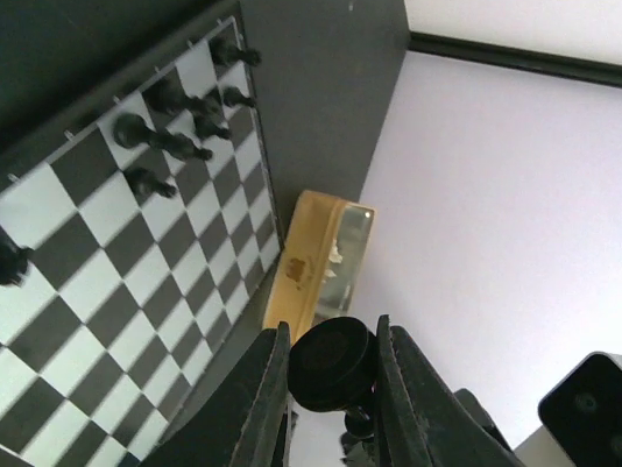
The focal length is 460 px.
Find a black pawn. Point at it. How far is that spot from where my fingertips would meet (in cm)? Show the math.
Where the fingertips would meet: pixel (333, 348), depth ~ 9.6 cm
Black pawn: pixel (143, 181), depth ~ 26.2 cm
Forward = object depth - fingertip depth = 26.2 - 9.6 = 16.6 cm
Right of the fingertips ~ -10.8 cm
Down from the fingertips ~ -3.9 cm
Distance = sqrt(forward**2 + right**2 + down**2) = sqrt(16.6**2 + (-10.8)**2 + (-3.9)**2) = 20.2 cm
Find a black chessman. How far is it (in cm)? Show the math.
Pixel: (133, 132)
Opposite edges: (115, 127), (195, 145)
Apparent size = sqrt((195 - 115)**2 + (145 - 127)**2) = 82 px
True size ~ 4.3 cm
Distance = focal length * true size / apparent size = 460 * 4.3 / 82 = 24.1 cm
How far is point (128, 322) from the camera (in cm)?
28.9
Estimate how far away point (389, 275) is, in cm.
81.1
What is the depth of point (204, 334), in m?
0.384
